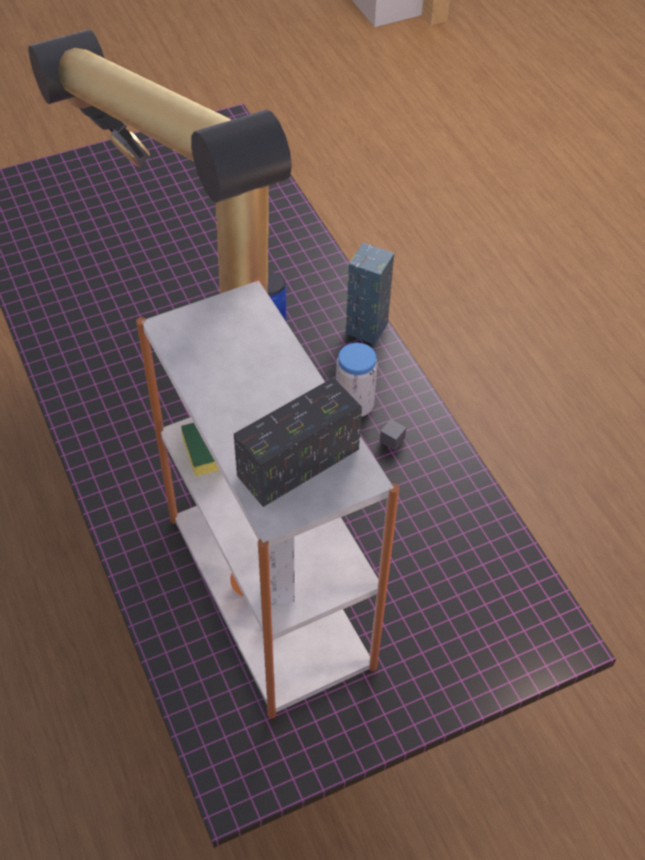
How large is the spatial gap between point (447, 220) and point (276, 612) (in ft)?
7.09

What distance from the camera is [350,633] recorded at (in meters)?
1.97

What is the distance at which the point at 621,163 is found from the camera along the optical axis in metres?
3.76

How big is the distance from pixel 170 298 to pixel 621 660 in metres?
1.35

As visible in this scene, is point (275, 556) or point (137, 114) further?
point (137, 114)

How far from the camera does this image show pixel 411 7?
13.834 ft

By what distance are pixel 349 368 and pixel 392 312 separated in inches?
47.25

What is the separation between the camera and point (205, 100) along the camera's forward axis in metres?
3.93

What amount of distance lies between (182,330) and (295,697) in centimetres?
66.1

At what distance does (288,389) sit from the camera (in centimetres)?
160.7

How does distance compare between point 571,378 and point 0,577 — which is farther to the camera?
point 571,378

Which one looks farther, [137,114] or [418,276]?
[418,276]

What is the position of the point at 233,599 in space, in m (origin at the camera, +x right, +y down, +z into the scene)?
(-0.160, 0.303, 2.004)

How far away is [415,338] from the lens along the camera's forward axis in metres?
3.27

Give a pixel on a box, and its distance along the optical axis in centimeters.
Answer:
(369, 292), 228.6 centimeters

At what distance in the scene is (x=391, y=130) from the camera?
384.6cm

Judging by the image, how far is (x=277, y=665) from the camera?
192.8cm

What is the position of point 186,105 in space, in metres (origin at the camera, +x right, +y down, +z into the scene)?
(-0.207, -0.492, 1.698)
